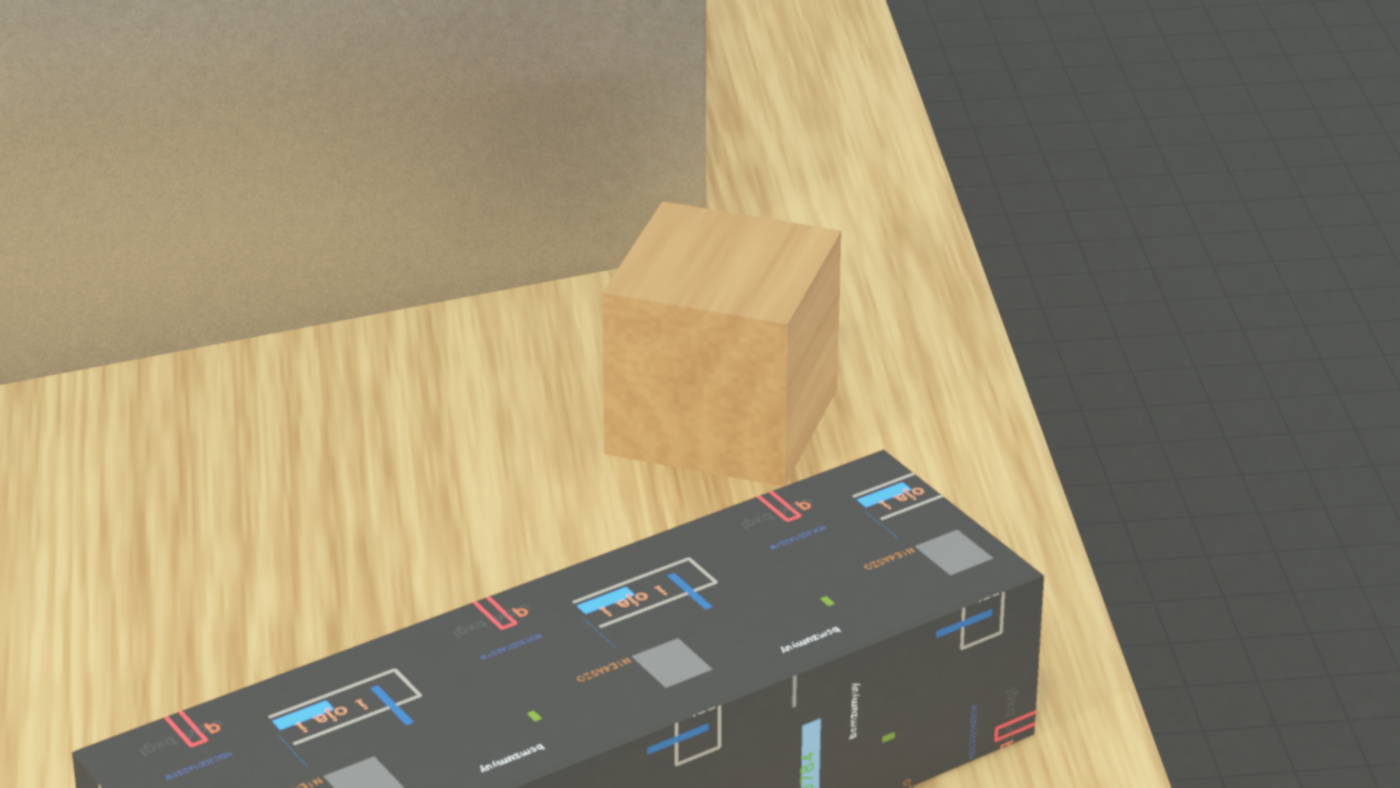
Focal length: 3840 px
The block at x=721, y=342 is how far from the camera? Answer in mm. Tell me briefly. The block at x=721, y=342 sits 804 mm from the camera.
Which of these is closer to the viewer: pixel x=642, y=594 or pixel x=1003, y=55? Tell me briefly. Looking at pixel x=642, y=594 and pixel x=1003, y=55, the camera sits closer to pixel x=642, y=594.
Which one is more in the foreground, pixel x=1228, y=81 or pixel x=1042, y=588? Tell me briefly. The nearer to the camera, of pixel x=1228, y=81 and pixel x=1042, y=588, is pixel x=1042, y=588.
How far away does pixel x=230, y=1 sit from the point where this was shot? Answer in mm. Tell me briefly. Pixel x=230, y=1 sits 823 mm from the camera.
How far are pixel x=1003, y=55 and the block at x=721, y=342 from each other? Answer in mm. Tell me briefly. The block at x=721, y=342 lies at a distance from pixel x=1003, y=55 of about 1965 mm.
how far is pixel x=1228, y=81 from pixel x=820, y=567 in real life
Answer in mm. Tell me briefly. The actual distance between pixel x=820, y=567 and pixel x=1228, y=81 is close to 2033 mm.
I need to know if pixel x=1120, y=53 is closer than 6000 mm to the camera. Write 1 for yes and 0 for no. 1
How far is pixel x=820, y=567 from where the picture was taken? Answer in mm. Tell me briefly. Looking through the camera, pixel x=820, y=567 is about 725 mm away.
